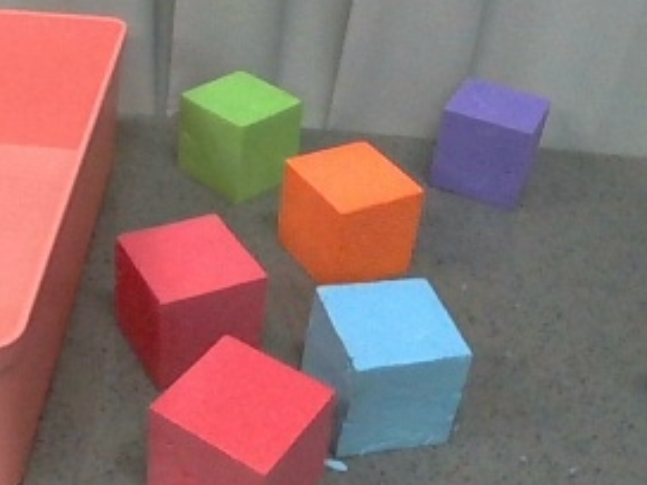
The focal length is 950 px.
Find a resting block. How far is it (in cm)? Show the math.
Position in the image: (386, 345)
Edges: (380, 281), (395, 447)
Size in the image = sqrt((395 - 380)**2 + (447 - 281)**2) = 167 px
Physical size ~ 8.1 cm
Depth = focal length * physical size / size in the image = 950 * 8.1 / 167 = 46.1 cm
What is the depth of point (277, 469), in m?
0.39
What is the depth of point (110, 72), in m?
0.57
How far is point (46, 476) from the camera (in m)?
0.44
